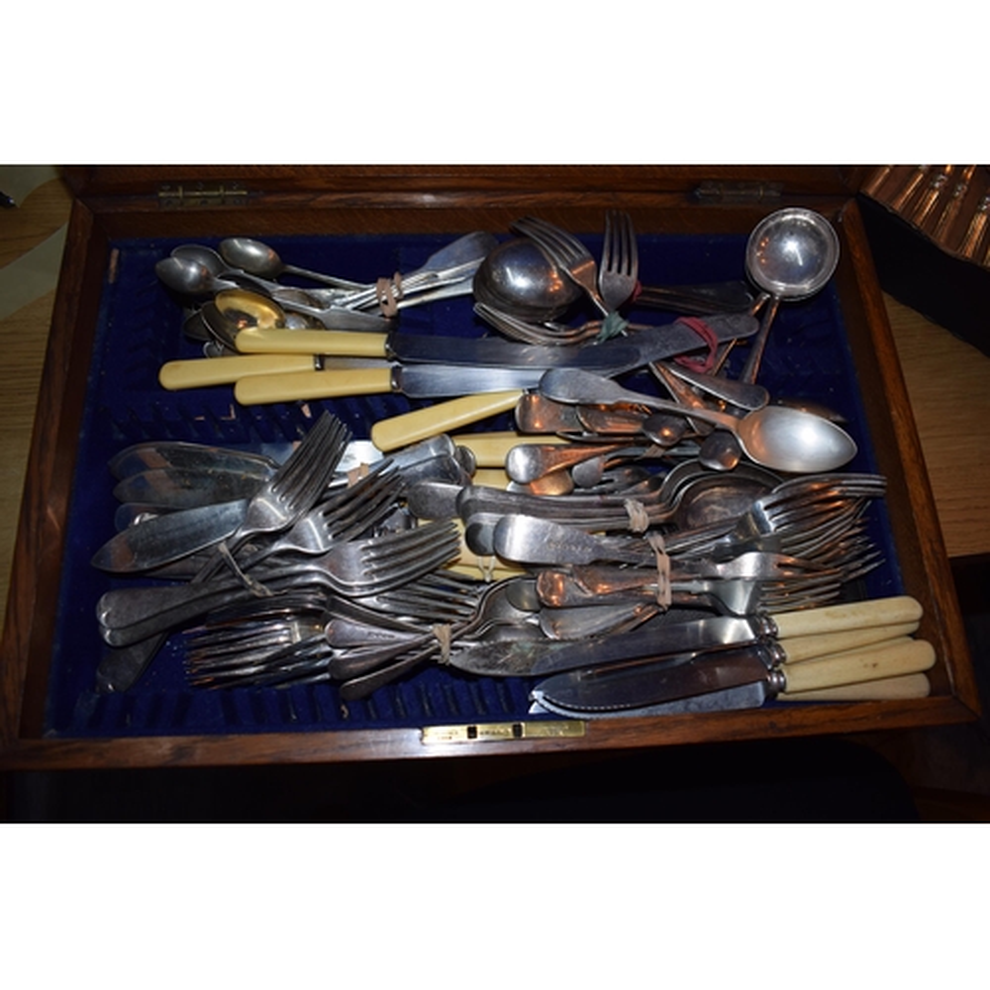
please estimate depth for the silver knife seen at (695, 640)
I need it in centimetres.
61.8

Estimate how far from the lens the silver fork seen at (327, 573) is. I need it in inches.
24.6

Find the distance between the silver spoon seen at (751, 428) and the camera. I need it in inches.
25.5

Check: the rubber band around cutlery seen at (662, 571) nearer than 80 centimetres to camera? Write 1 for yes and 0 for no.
1

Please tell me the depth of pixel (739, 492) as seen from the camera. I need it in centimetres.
66.2

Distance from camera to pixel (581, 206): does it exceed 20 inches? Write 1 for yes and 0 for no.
1

